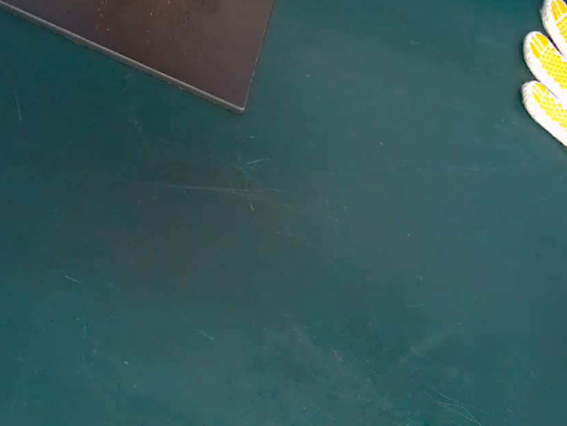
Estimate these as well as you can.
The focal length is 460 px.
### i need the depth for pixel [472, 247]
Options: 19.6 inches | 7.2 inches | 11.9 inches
11.9 inches

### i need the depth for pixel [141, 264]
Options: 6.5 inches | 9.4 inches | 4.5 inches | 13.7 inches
9.4 inches

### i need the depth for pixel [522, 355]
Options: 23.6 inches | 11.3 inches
11.3 inches

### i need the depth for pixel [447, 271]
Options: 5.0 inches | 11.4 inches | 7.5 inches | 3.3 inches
11.4 inches

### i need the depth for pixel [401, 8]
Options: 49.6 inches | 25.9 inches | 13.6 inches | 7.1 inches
13.6 inches

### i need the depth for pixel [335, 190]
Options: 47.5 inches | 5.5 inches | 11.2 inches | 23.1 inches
11.2 inches

